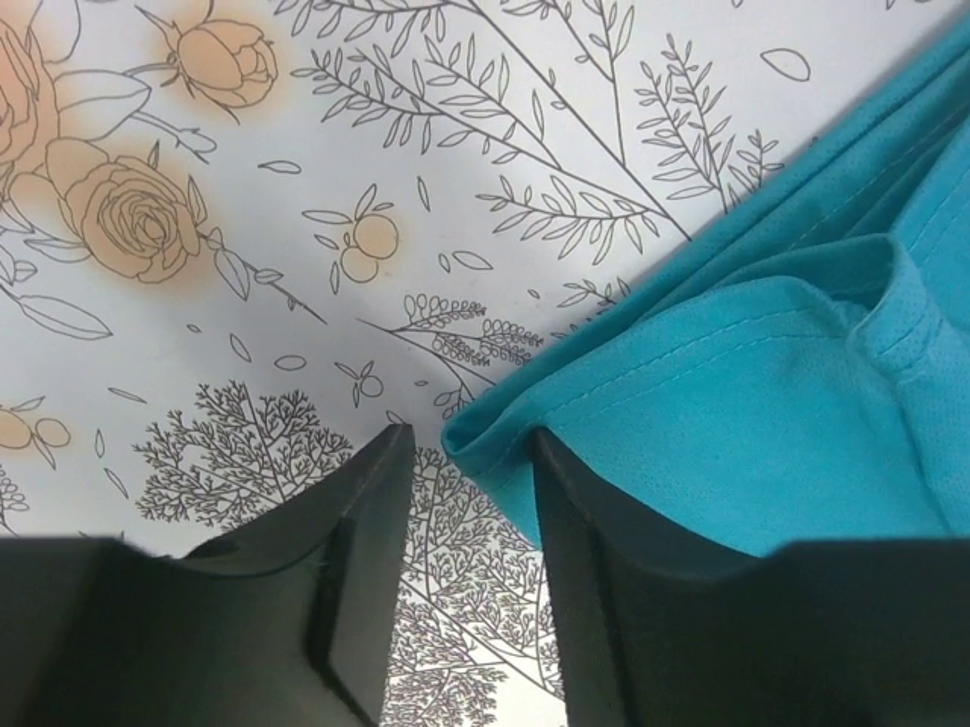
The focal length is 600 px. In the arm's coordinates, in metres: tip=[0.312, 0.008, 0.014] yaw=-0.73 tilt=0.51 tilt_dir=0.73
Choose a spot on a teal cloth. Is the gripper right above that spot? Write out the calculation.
Teal cloth: at (773, 393)
Going straight down, the gripper lands at: (467, 440)
Gap right in the image ~ 0.074 m
Gap up in the image ~ 0.014 m
Image right, in the arm's axes = (cos(yaw), sin(yaw)) = (cos(-0.73), sin(-0.73)) = (0.745, -0.667)
Image up, in the arm's axes = (-sin(yaw), cos(yaw)) = (0.667, 0.745)
Move = gap right * image right + gap up * image up = 0.074 * (0.745, -0.667) + 0.014 * (0.667, 0.745) = (0.064, -0.039) m
New position = tip + move = (0.312, 0.008) + (0.064, -0.039) = (0.376, -0.031) m
Distance to move = sqrt(0.064**2 + (-0.039)**2) = 0.075 m
Lined up (within 0.02 m)? 0.075 >= 0.02, so no
